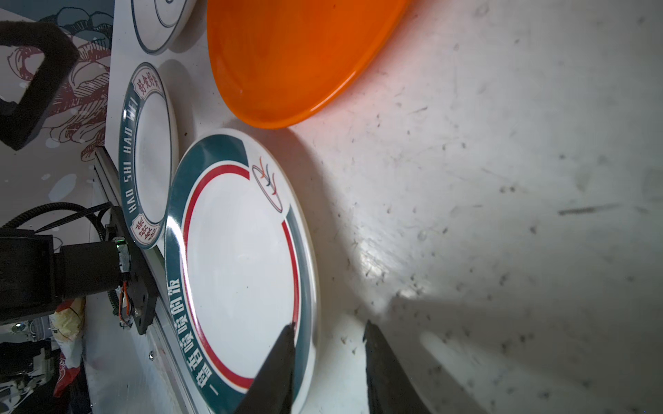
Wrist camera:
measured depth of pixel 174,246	207 millimetres
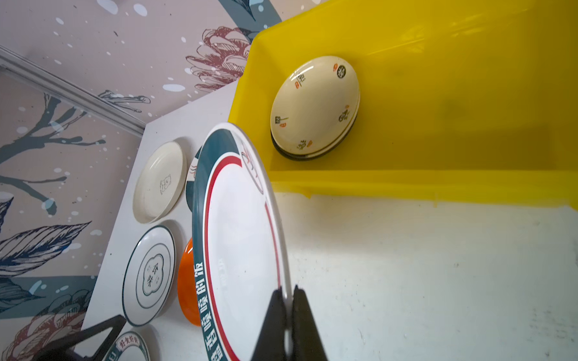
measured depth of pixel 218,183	188 millimetres
